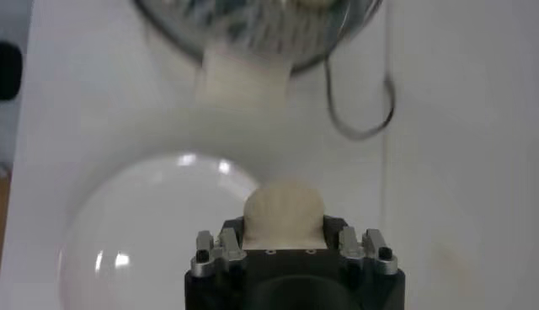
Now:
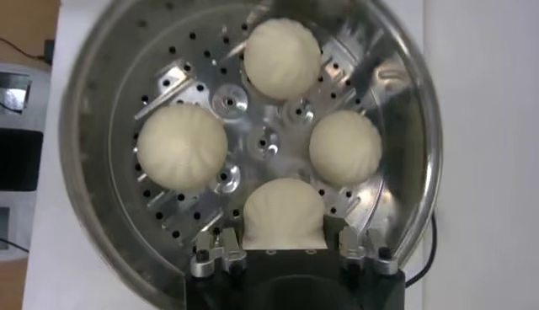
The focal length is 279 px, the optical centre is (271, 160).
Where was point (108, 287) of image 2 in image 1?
[100, 121]
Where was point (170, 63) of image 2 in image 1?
out of view
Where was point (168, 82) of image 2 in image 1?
out of view
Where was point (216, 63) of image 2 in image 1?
out of view
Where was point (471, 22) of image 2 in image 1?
out of view
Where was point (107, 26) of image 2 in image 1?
out of view
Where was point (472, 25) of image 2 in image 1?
out of view
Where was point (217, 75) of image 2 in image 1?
out of view
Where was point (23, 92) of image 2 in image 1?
out of view
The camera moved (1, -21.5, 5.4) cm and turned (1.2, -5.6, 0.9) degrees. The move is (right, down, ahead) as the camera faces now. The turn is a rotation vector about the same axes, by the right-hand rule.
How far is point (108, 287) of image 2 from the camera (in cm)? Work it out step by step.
Match in image 1: (100, 121)
Lens distortion: small
With the camera's turn undone = (100, 121) rotated by (-1.2, 5.6, -0.9) degrees = (135, 131)
Shift in y = 131 - 287 = -156 px
Pixels from centre = 131 - 160 = -29 px
Depth = (focal length * move down - pixels from centre * move ahead) / shift = (279 * (-21.5) - (-29) * 5.4) / (-156) = (-5998.5 - (-156.6)) / (-156) = -5841.9 / (-156) = 37.4 cm
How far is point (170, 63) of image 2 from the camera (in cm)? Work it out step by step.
Match in image 1: out of view, so can't triangulate
Depth ≈ 26.7 cm
